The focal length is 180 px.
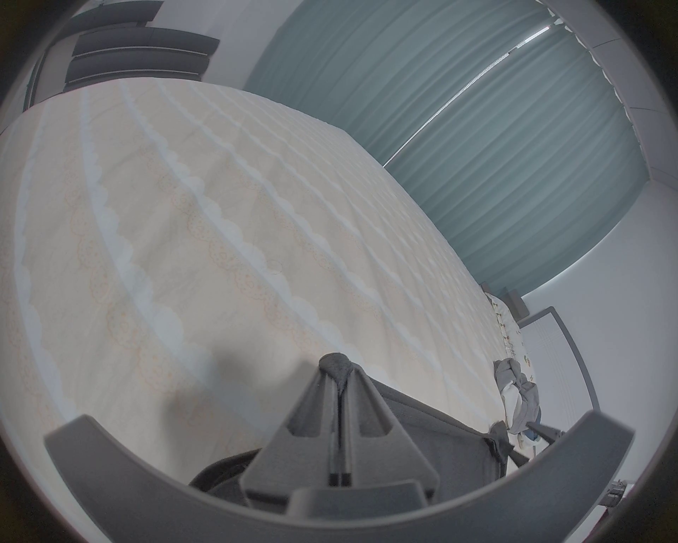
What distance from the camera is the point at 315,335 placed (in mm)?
132

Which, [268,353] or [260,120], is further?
[260,120]

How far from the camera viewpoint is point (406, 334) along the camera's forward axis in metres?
0.206

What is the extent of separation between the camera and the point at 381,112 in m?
1.072

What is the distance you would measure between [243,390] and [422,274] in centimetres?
35.4

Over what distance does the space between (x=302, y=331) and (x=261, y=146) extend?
0.876 feet

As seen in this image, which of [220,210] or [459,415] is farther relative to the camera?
[459,415]

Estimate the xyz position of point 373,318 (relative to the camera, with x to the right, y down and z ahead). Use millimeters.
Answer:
(37, 48, 184)

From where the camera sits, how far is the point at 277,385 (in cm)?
9.6

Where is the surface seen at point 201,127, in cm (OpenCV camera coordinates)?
(-18.3, -19.3, 16.7)

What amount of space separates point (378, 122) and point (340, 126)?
0.294 m

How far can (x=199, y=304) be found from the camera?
0.091 m

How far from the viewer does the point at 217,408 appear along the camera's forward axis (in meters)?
0.069

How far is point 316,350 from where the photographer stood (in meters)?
0.126

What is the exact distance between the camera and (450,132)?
3.194 ft

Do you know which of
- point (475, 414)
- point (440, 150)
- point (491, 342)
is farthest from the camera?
point (440, 150)

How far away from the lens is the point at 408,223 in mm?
506

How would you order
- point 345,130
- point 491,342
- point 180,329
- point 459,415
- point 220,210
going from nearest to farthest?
point 180,329 < point 220,210 < point 459,415 < point 491,342 < point 345,130

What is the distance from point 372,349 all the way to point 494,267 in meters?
1.794

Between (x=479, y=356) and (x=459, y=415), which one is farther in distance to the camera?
(x=479, y=356)

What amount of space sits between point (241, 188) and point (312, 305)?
5.27 inches

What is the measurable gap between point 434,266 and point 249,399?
0.485m

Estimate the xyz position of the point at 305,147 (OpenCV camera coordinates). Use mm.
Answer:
(-68, -259, 332)
